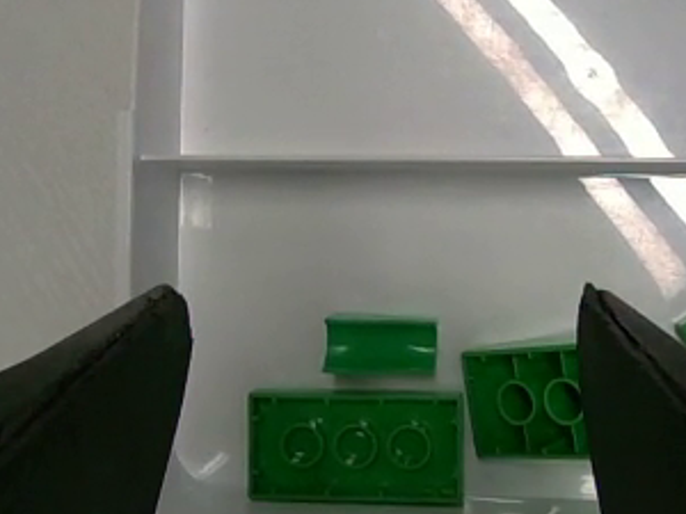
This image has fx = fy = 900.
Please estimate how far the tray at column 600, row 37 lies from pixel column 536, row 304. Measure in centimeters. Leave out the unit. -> 8.5
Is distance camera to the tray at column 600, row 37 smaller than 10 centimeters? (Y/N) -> N
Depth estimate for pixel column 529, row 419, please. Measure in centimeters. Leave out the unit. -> 25.4
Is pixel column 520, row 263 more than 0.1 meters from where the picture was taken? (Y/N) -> Y
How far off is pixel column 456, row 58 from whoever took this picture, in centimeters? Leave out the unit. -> 27.5
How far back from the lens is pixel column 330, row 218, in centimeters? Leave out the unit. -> 28.3
